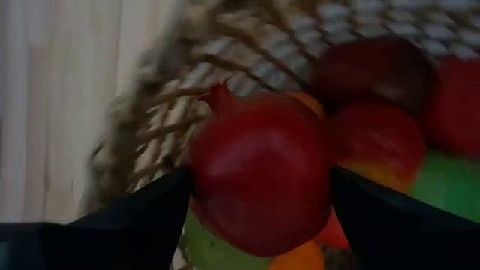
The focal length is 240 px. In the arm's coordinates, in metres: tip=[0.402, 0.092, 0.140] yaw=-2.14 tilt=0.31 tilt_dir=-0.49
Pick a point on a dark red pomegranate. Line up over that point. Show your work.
Dark red pomegranate: pixel (259, 165)
Going straight down, the gripper lands at: (264, 179)
Gap right in the picture ≈ -0.003 m
Gap up in the picture ≈ 0.008 m
Picture right, in the arm's axes = (cos(yaw), sin(yaw)) = (cos(-2.14), sin(-2.14)) = (-0.539, -0.842)
Picture up, in the arm's axes = (-sin(yaw), cos(yaw)) = (0.842, -0.539)
Move = gap right * picture right + gap up * picture up = -0.003 * (-0.539, -0.842) + 0.008 * (0.842, -0.539) = (0.008, -0.002) m
Goal = tip + move = (0.402, 0.092) + (0.008, -0.002) = (0.410, 0.090) m
Distance to move = sqrt(0.008^2 + (-0.002)^2) = 0.008 m
Lined up to begin with (within 0.02 m)? 0.008 < 0.02, so yes
